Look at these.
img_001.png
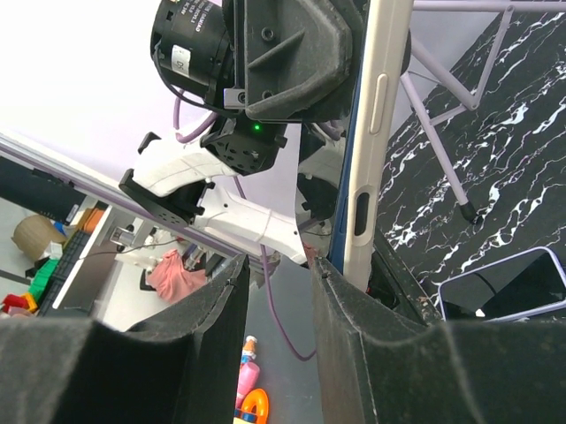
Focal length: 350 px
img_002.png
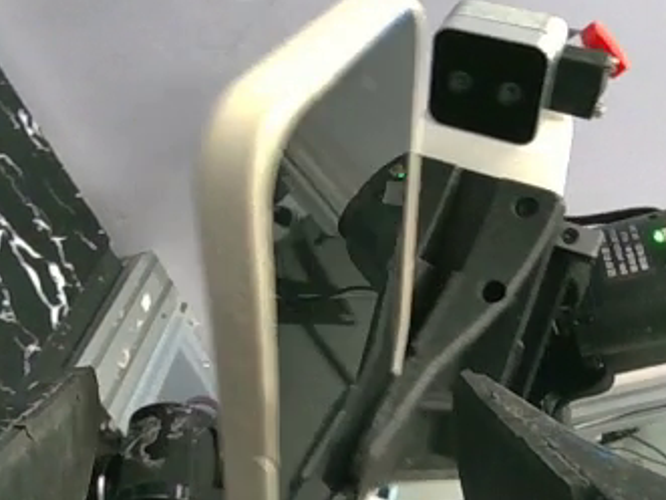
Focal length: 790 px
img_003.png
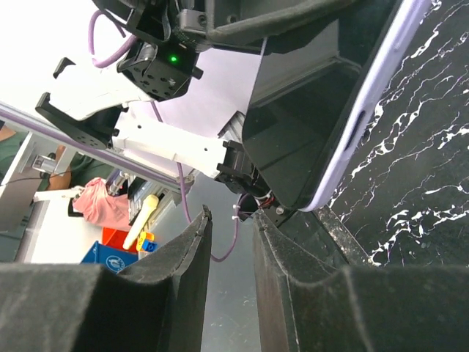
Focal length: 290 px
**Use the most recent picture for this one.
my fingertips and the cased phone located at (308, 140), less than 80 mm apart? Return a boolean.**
True

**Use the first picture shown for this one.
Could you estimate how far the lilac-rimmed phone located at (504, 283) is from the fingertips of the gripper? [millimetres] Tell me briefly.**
413 mm, roughly.

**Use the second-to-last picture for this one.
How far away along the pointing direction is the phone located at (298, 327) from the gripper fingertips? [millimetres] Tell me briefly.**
Something like 10 mm.

